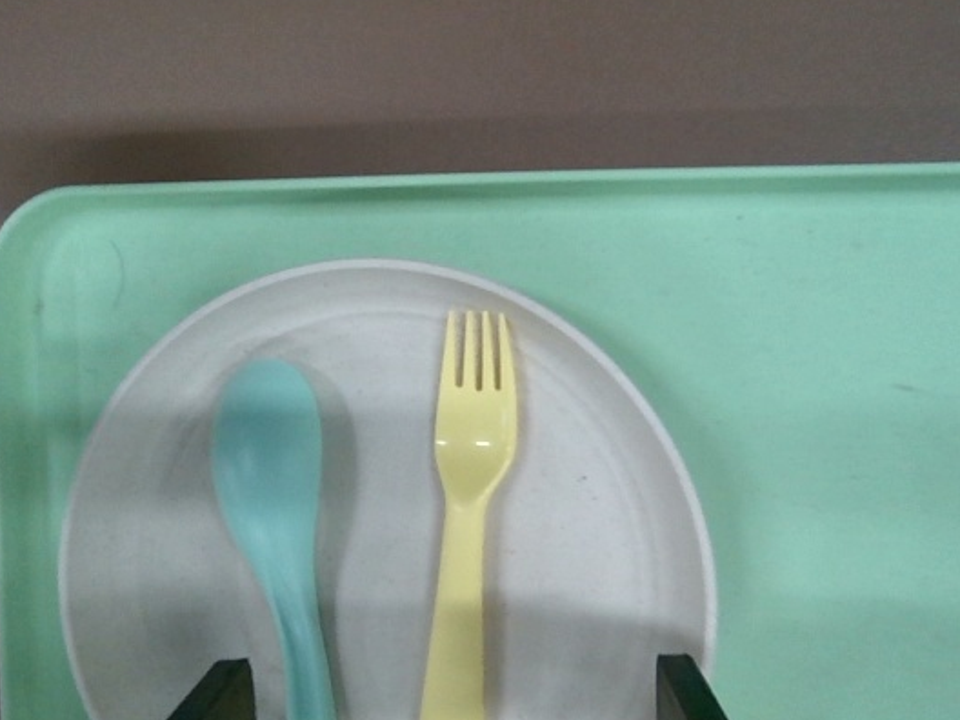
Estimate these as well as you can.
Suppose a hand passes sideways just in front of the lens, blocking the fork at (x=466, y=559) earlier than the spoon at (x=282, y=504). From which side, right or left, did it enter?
right
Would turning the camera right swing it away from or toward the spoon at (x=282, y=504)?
away from
